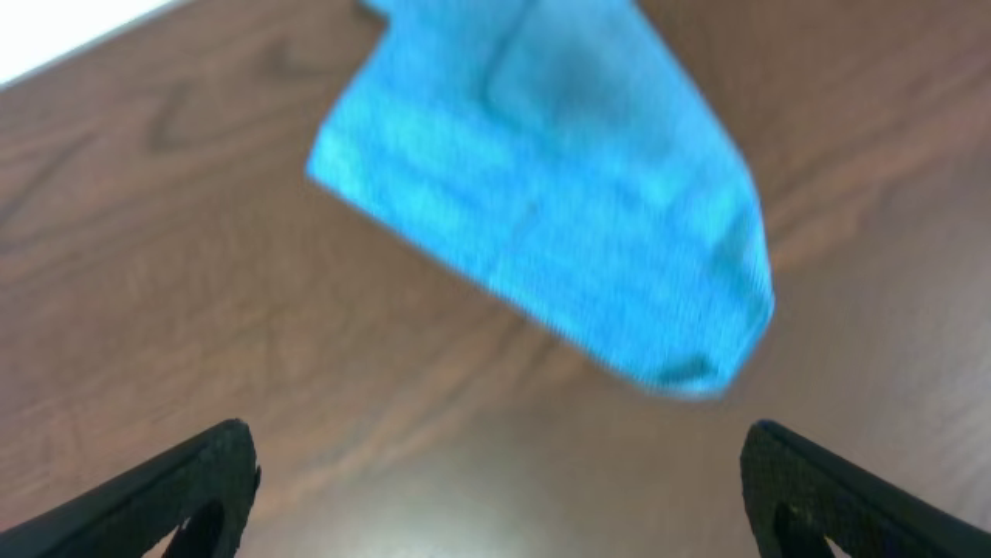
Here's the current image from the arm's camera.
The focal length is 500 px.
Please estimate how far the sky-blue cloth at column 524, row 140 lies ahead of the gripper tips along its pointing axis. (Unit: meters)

0.248 meters or so.

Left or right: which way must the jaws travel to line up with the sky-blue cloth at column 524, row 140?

That's right.

